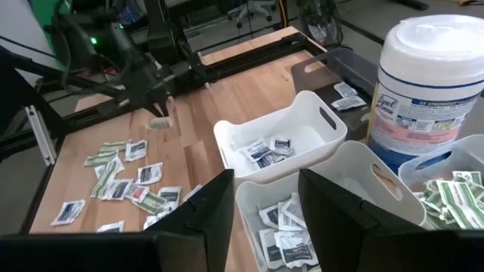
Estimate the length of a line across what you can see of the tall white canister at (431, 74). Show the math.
Actual size ~ 16.9 cm
Opposite edges: (417, 156), (442, 15)
Size in pixels = sqrt((442 - 417)**2 + (156 - 15)**2) = 143 px
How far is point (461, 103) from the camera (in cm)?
26.0
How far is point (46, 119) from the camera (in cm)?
62.0
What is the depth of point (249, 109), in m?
0.579
